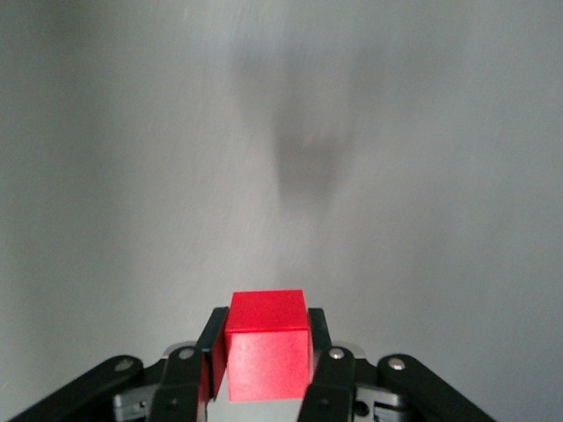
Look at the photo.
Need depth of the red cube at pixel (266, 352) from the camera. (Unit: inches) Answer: About 5.3 inches.
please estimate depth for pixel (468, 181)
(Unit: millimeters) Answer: About 242 millimeters.
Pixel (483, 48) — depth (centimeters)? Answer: About 21.7 centimeters.
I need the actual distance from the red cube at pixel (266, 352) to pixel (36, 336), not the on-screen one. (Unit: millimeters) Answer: About 254 millimeters.
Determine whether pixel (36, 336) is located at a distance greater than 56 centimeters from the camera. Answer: No.
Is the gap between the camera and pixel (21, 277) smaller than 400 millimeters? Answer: Yes.
